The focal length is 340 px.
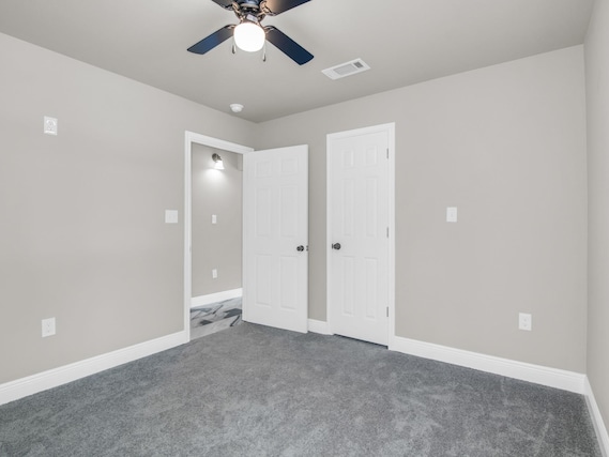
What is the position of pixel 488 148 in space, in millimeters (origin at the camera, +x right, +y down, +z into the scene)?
(1484, -648, 2702)

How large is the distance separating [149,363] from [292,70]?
9.02 ft

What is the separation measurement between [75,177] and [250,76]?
162 centimetres

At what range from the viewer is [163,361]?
294 cm

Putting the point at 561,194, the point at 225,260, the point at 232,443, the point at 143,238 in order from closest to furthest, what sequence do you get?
the point at 232,443
the point at 561,194
the point at 143,238
the point at 225,260

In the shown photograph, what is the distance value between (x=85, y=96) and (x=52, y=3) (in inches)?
32.1

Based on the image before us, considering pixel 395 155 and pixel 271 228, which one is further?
pixel 271 228

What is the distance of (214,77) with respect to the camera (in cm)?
289

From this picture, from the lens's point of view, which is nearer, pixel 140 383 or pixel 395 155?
pixel 140 383

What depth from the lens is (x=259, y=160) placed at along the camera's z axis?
13.1ft

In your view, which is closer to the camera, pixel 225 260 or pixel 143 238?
pixel 143 238

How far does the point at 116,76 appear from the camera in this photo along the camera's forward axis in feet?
9.37

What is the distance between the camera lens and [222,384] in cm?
250

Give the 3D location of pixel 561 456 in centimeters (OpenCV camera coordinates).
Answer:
(130, 115, 169)

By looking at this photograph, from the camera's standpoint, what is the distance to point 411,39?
229 centimetres

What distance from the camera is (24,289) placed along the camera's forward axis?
2350mm

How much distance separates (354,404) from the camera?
87.5 inches

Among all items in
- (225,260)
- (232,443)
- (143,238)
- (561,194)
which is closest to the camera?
(232,443)

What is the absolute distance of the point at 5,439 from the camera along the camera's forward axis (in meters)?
1.87

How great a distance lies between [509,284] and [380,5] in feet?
7.16

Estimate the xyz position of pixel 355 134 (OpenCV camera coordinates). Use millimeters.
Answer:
(522, -956, 3407)

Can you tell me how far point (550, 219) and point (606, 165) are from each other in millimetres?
769

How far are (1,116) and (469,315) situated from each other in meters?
3.75
